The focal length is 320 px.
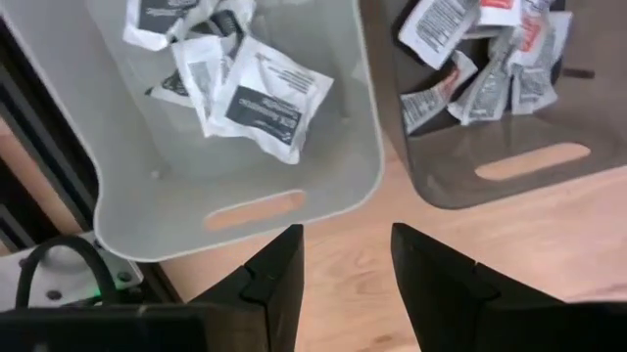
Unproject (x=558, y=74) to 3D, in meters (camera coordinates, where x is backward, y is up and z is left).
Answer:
(-0.202, 0.067, -0.156)

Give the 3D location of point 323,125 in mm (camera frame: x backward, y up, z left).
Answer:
(-211, 36, -5)

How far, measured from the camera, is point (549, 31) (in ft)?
0.60

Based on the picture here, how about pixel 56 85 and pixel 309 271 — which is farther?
pixel 309 271

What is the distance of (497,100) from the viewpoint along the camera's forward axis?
0.20 metres

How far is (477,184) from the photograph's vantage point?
16.3cm

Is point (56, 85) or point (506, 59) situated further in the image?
point (506, 59)

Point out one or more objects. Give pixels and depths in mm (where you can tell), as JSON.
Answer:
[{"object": "light grey tray", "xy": [333, 186]}, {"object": "darker tray", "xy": [442, 176], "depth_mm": 174}]

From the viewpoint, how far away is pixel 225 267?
0.26m

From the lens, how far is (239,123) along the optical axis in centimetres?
18.5

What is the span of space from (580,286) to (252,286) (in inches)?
13.98

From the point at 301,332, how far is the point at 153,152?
20.6 centimetres

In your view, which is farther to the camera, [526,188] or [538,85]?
[538,85]

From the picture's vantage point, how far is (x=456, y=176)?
0.17 m

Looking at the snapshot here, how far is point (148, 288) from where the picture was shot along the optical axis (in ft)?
0.75

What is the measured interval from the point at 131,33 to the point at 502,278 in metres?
0.19

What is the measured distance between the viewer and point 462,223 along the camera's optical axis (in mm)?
253

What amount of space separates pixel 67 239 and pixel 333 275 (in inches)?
7.67
